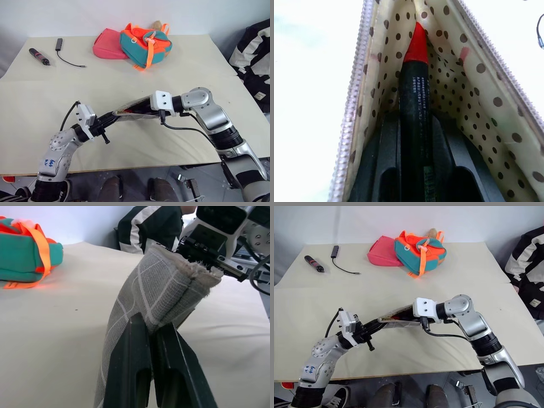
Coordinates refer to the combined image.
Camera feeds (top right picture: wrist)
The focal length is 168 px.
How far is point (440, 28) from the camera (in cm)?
9.4
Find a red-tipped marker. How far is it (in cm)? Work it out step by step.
Position in the image: (415, 104)
Edge pixels: (400, 112), (430, 112)
Span in pixels = 430 − 400 = 30 px
True span ≈ 1.5 cm
Depth = focal length × true span / span in pixels = 168 × 1.5 / 30 = 8.4 cm
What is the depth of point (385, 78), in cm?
8.9
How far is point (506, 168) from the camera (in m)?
0.074
